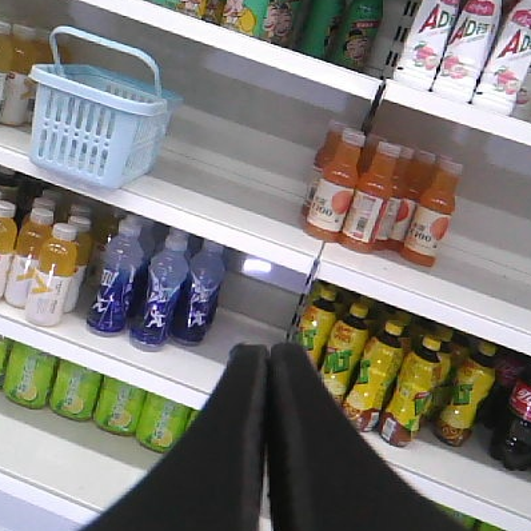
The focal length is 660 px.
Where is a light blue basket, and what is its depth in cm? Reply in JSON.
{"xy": [100, 119], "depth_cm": 100.1}
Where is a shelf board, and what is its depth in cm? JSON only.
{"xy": [178, 372], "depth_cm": 117.4}
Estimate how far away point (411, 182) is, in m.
1.217
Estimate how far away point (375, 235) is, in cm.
115.9
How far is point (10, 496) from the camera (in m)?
1.188
